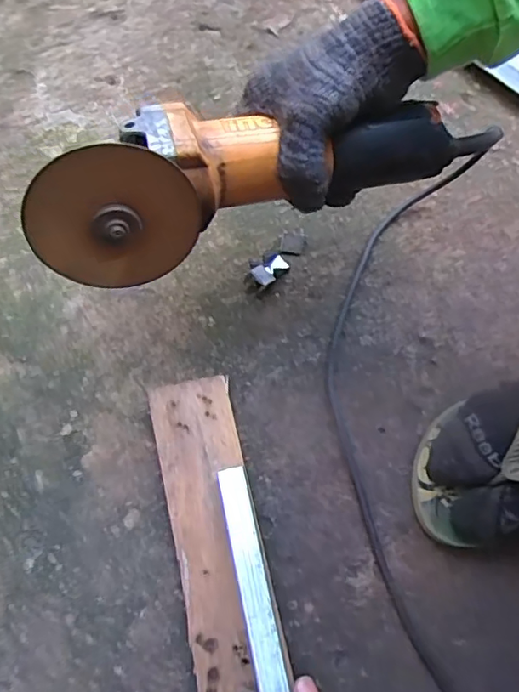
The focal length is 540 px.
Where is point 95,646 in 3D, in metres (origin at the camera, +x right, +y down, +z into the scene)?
(-0.112, 0.205, 0.368)

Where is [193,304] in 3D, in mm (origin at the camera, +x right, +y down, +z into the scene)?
(-59, -37, 482)

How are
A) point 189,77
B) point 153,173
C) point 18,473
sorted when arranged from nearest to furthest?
point 153,173
point 18,473
point 189,77

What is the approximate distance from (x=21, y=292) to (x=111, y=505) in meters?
0.208

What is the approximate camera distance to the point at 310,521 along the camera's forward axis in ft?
1.338

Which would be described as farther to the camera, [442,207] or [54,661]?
[442,207]

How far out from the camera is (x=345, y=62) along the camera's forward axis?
323 mm

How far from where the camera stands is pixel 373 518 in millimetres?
408

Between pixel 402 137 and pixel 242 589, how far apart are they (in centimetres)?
32.4

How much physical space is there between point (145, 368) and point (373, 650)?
27.1cm

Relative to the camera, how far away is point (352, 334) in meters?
0.469

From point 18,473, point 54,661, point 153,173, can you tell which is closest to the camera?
point 153,173

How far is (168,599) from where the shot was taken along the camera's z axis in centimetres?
38.3

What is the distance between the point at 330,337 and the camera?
466mm

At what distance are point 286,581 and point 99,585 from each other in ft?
0.438

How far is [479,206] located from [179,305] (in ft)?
1.003

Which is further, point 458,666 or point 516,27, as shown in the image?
point 458,666

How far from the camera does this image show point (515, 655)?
14.73 inches

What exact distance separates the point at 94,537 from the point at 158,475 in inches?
2.47

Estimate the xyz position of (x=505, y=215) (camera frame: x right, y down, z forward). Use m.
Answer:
(0.238, -0.126, 0.522)

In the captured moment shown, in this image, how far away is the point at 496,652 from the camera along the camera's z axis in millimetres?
375

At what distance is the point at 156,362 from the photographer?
0.454 meters
